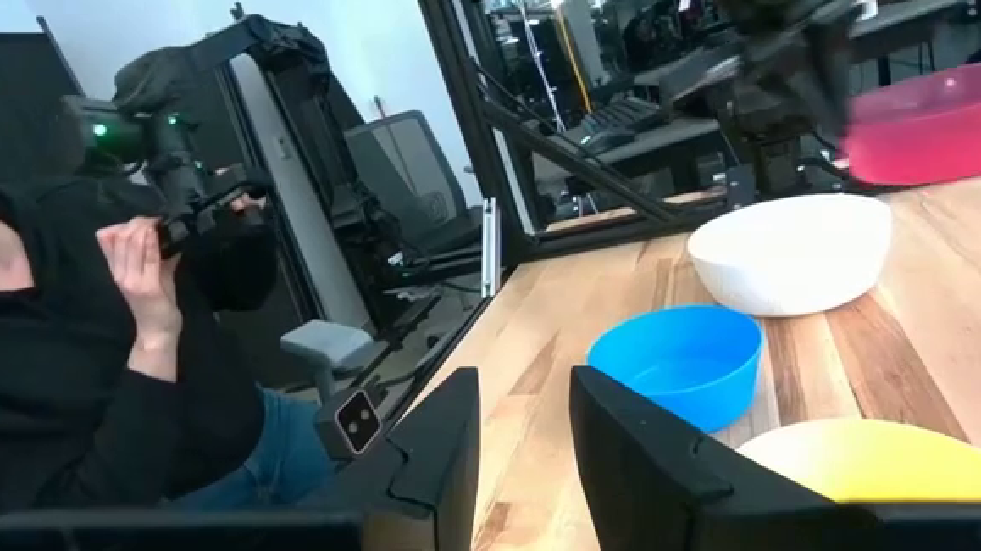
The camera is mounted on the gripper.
gripper translation to the yellow bowl at x=863, y=460	right by 17.4 cm, down by 10.9 cm, forward by 11.8 cm
the white bowl at x=771, y=277 depth along approach from fingertips	32.2 cm
hand lateral shift for the blue bowl at x=678, y=351	right by 15.1 cm
